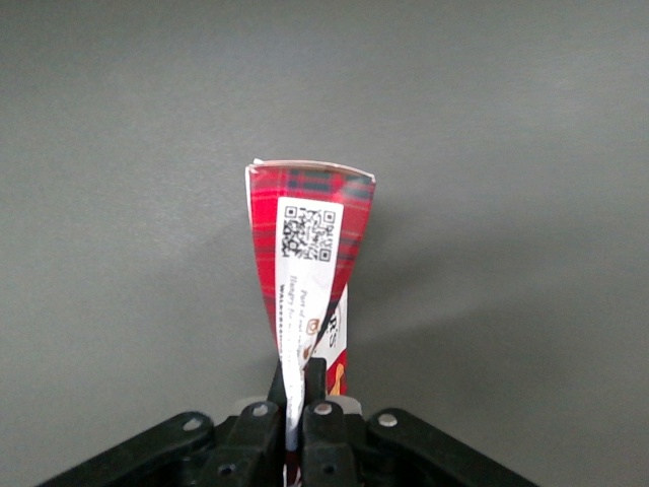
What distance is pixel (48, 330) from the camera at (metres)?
0.238 meters
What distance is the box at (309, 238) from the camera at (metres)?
0.118 meters
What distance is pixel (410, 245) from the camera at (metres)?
0.238 meters
